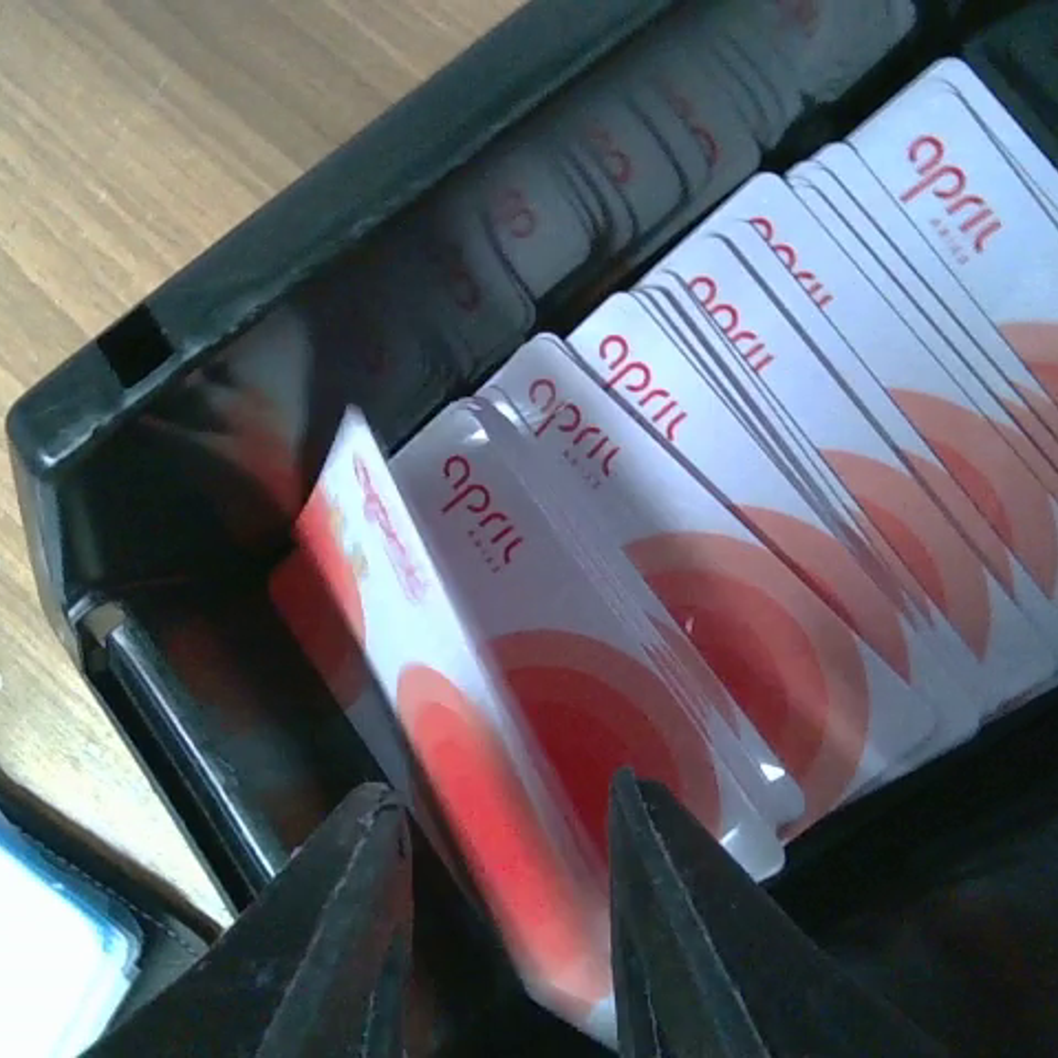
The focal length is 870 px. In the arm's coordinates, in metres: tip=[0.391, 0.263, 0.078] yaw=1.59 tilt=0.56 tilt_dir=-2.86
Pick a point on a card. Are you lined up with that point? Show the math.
Card: at (926, 148)
Where the gripper would land: (539, 783)
Gap right in the picture ≈ 0.059 m
Gap up in the picture ≈ 0.094 m
Picture right, in the arm's axes = (cos(yaw), sin(yaw)) = (cos(1.59), sin(1.59)) = (-0.019, 1.000)
Picture up, in the arm's axes = (-sin(yaw), cos(yaw)) = (-1.000, -0.019)
Move = gap right · picture right + gap up · picture up = 0.059 · (-0.019, 1.000) + 0.094 · (-1.000, -0.019) = (-0.095, 0.057) m
Goal = tip + move = (0.391, 0.263) + (-0.095, 0.057) = (0.296, 0.320) m
Distance to move = √((-0.095)² + 0.057²) = 0.111 m
Lined up (within 0.02 m)? 0.111 ≥ 0.02, so no
